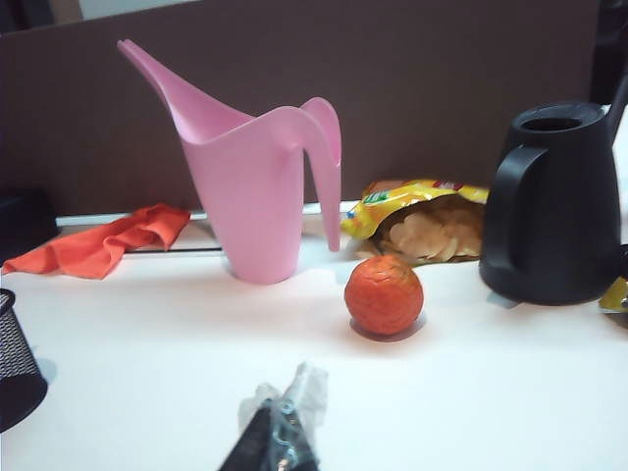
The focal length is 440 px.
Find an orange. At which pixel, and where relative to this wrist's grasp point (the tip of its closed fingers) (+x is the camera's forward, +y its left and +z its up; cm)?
(385, 295), offset (30.1, -6.7, -1.8)

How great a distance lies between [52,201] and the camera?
0.840 meters

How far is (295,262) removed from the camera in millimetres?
567

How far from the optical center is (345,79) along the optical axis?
635 mm

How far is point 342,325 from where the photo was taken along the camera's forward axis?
1.479ft

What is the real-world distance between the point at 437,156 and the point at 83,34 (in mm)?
563

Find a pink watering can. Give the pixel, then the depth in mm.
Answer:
[257,187], 481 mm

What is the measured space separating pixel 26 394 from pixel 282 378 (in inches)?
9.16

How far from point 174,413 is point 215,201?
0.232 meters

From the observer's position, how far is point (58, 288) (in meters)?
0.616

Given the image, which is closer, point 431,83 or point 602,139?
point 602,139

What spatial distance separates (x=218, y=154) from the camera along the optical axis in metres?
0.464

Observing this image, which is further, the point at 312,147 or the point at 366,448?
the point at 312,147

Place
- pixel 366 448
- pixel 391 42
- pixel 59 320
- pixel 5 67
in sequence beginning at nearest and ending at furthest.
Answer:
pixel 366 448 < pixel 59 320 < pixel 391 42 < pixel 5 67

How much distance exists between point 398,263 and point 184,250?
1.270 feet

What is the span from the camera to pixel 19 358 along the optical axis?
408 millimetres

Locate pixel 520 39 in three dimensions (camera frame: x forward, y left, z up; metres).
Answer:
(0.572, -0.256, 0.248)

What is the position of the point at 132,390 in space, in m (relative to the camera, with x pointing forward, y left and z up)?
(0.401, 0.167, -0.140)

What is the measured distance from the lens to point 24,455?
34.4 centimetres
